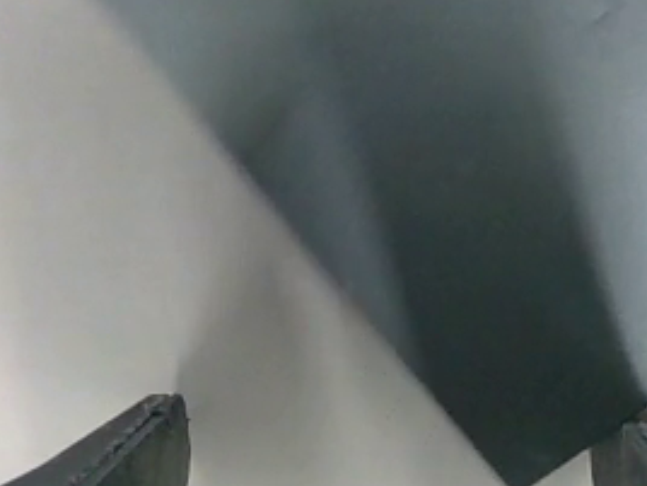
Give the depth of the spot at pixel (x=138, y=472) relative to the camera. ~4.8 in
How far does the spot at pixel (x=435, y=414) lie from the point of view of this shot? ~6.0 in
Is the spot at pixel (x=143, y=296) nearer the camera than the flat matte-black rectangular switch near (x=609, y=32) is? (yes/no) no
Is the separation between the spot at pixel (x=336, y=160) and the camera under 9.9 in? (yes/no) yes
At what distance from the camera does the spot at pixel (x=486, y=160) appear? ~4.6 in
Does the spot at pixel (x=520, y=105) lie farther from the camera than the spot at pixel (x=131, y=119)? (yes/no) no
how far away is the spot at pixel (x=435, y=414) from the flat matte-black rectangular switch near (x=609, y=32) ~2.7 in
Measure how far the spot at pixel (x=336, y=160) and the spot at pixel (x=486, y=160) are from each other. ~0.7 in
